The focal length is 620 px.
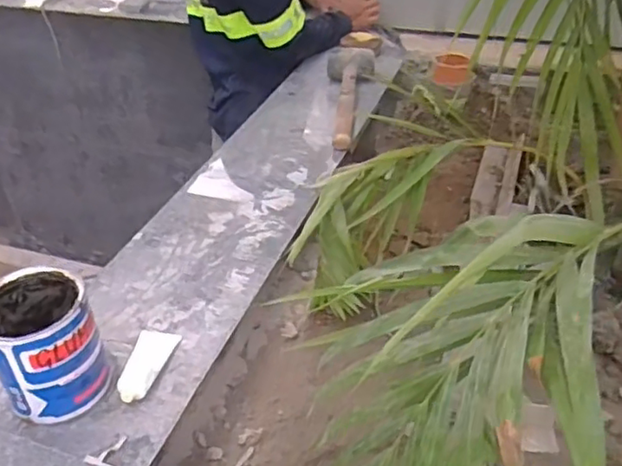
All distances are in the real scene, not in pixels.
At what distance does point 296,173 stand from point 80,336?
47.6 cm

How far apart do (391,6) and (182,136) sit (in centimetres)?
69.6

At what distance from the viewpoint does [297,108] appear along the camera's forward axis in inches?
45.77

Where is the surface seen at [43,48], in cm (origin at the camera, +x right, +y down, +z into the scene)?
(-77.0, -53.3, 179.4)

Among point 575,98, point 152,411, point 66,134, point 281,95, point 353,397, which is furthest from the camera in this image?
point 66,134

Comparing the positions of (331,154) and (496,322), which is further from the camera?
(331,154)

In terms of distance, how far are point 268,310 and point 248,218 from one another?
0.144m

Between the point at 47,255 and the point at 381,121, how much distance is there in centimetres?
163.2

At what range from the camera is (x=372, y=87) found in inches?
47.77

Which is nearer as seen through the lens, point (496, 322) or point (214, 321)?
point (496, 322)

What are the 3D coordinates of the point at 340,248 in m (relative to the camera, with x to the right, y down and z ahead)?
(0.036, 0.018, 0.754)

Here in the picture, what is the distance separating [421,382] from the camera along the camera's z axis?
50.3 cm

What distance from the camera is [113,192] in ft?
6.727

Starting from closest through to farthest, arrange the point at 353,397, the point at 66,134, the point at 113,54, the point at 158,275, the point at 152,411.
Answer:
the point at 353,397 → the point at 152,411 → the point at 158,275 → the point at 113,54 → the point at 66,134

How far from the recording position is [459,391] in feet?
1.568

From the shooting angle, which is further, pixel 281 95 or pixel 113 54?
pixel 113 54

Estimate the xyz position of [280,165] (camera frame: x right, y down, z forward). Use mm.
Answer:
(-50, -108, 1003)

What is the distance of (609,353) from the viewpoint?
69.6 cm

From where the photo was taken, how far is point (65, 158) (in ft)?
6.720

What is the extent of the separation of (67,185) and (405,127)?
1327mm

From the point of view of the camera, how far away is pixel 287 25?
4.149ft

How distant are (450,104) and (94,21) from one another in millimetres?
1000

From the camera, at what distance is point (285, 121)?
112.9 cm
